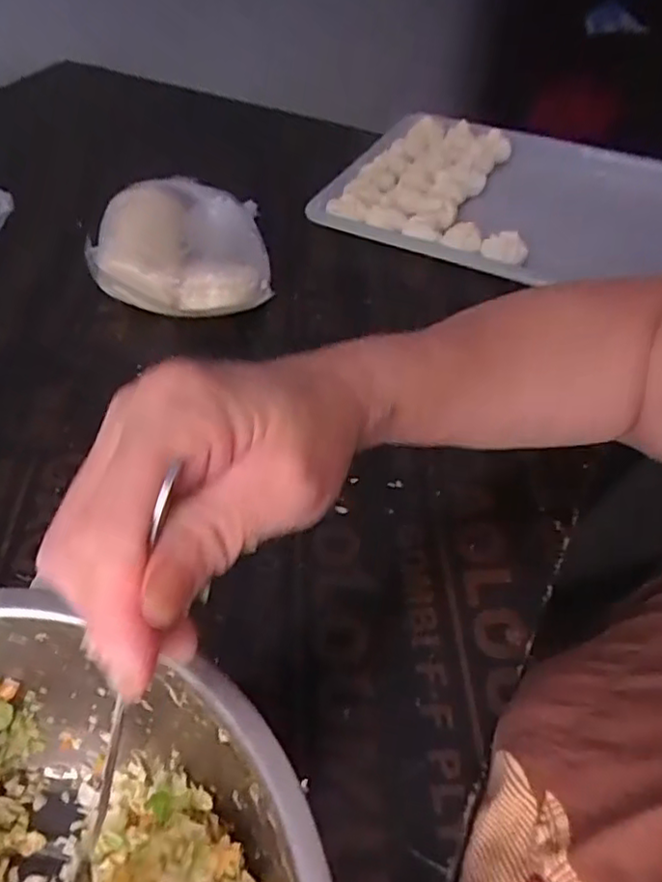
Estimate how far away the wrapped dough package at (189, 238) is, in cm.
50.4
